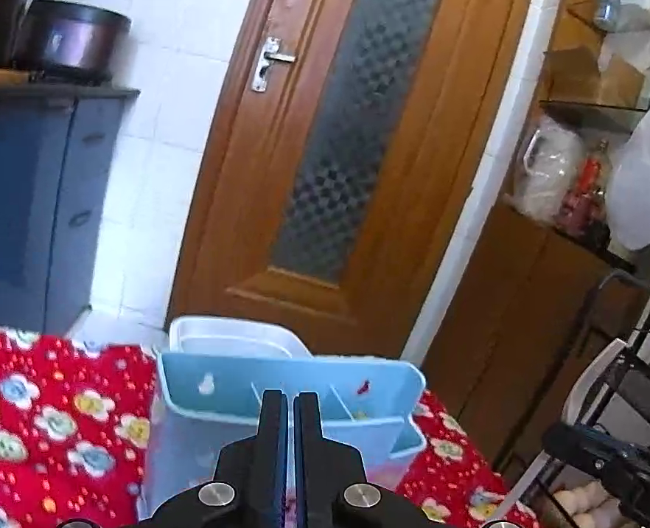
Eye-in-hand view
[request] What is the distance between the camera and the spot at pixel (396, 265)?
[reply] I'd say 1.6 m.
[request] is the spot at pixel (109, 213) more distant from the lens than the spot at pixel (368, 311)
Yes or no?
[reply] no
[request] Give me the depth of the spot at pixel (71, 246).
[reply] It's 1.2 m away.
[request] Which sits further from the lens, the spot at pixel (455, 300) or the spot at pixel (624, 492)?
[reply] Farther: the spot at pixel (455, 300)
